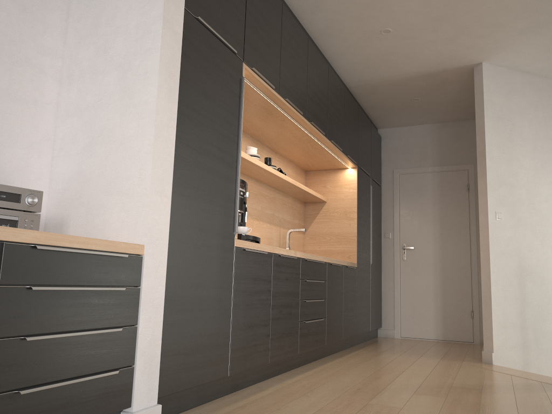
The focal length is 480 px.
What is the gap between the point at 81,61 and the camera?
230cm

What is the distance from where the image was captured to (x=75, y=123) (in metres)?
2.25

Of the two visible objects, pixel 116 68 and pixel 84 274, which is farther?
pixel 116 68

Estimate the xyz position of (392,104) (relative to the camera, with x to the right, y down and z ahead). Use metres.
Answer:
(1.34, -1.19, 5.52)

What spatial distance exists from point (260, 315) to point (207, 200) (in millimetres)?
892

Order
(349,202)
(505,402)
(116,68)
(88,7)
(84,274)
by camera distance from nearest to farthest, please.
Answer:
(84,274), (116,68), (88,7), (505,402), (349,202)

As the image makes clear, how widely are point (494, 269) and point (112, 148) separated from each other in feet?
11.2

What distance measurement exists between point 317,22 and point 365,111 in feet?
6.84

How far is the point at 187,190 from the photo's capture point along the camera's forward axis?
7.42ft

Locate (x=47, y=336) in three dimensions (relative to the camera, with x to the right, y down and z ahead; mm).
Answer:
(-724, 408, 1512)

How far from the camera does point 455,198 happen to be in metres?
5.86

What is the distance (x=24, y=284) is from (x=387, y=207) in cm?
522

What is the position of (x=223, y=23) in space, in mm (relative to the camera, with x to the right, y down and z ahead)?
(-286, -1007, 2631)

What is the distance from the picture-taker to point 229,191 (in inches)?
103

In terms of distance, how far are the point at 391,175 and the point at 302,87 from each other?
289 cm

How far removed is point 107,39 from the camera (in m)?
2.25

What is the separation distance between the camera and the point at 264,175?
4.05 m

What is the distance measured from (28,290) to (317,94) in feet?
9.96

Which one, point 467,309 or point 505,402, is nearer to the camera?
point 505,402

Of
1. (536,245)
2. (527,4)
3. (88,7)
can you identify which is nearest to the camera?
(88,7)

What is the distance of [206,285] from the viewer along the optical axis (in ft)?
7.81

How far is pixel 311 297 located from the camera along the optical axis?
147 inches
